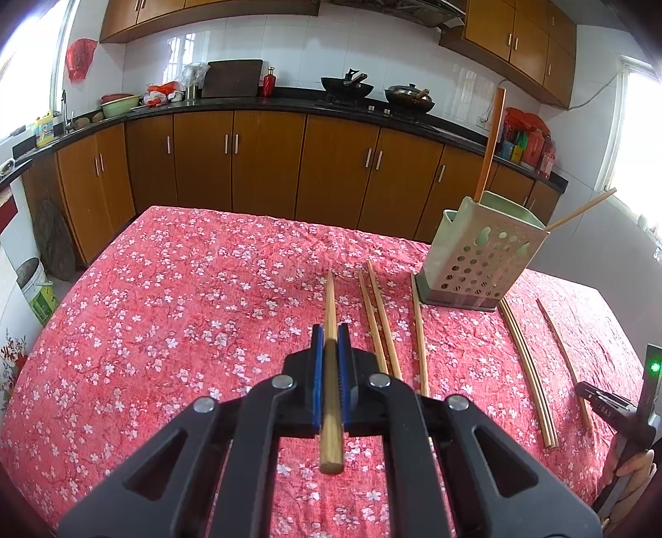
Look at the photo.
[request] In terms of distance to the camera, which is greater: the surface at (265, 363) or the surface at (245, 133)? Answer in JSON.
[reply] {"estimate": "surface at (245, 133)"}
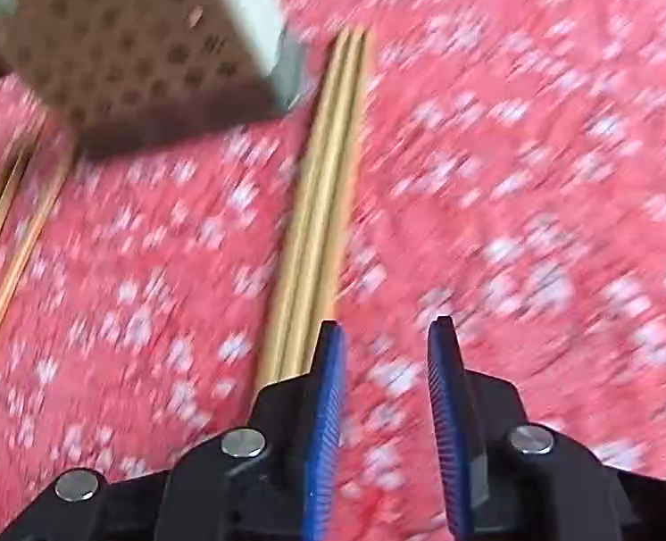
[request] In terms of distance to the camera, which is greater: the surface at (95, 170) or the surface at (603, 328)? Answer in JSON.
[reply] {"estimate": "surface at (95, 170)"}
